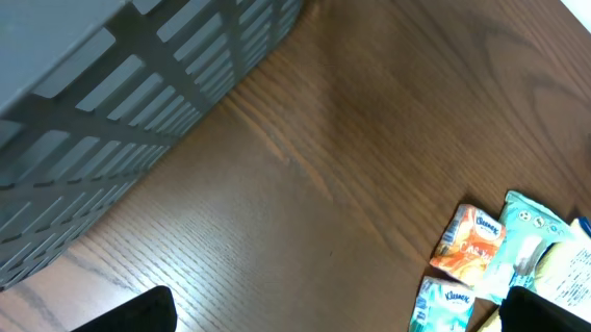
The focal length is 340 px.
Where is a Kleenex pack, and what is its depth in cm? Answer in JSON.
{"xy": [442, 311], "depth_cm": 33.8}
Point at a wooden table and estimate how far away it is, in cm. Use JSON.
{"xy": [311, 156], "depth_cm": 34.1}
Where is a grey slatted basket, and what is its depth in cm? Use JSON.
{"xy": [114, 94], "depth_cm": 13.4}
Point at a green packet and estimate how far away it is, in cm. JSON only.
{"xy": [525, 234], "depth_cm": 35.5}
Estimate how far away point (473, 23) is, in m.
0.368
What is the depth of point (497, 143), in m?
0.377
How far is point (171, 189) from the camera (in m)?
0.318
